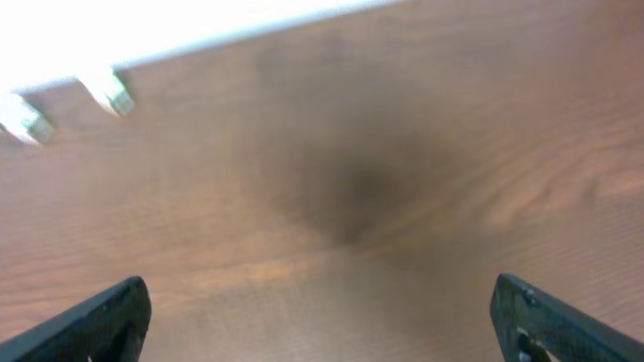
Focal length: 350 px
lens-to-point at (381,329) distance (cm)	28.9
farther one between the point at (317,56) and the point at (432,323)	point at (317,56)
depth reading for the point at (546,261) (cm)	30.3
the point at (157,45) range from camera (cm)	45.1
estimated depth of the point at (521,190) (cm)	33.5
the point at (563,14) z distance from camera (cm)	44.1
